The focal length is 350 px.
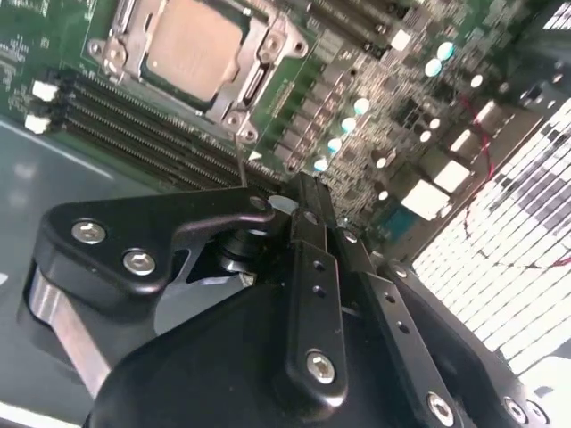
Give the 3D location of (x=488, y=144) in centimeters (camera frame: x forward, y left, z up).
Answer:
(19.7, -11.5, 3.8)

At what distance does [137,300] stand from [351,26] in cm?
17.6

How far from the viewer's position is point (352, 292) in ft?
0.323

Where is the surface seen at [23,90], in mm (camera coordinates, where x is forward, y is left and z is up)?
(205, 153, 71)

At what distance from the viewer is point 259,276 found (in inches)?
4.46

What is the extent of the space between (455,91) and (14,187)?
27.3 centimetres

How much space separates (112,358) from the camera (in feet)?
0.199

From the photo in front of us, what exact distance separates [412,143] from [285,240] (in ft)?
0.462

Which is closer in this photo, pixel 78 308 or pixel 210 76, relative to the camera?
pixel 78 308

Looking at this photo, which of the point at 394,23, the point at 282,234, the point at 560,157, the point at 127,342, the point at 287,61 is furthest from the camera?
the point at 560,157

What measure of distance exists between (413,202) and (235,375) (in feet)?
0.548

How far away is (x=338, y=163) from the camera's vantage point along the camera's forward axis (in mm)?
223

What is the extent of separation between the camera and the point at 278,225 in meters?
0.116

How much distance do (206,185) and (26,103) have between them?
116 millimetres

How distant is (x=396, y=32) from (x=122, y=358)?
0.584 feet

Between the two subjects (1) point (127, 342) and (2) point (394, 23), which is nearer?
(1) point (127, 342)

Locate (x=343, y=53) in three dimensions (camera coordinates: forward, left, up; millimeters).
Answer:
(192, -33, 87)

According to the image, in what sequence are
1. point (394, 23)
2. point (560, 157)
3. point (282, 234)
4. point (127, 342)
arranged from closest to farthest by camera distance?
point (127, 342) → point (282, 234) → point (394, 23) → point (560, 157)

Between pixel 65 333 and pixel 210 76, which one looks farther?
pixel 210 76

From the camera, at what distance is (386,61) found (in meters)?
0.177

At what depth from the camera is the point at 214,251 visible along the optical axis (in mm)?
109

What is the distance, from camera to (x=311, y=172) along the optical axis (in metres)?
0.227

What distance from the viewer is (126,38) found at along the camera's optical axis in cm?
18.5
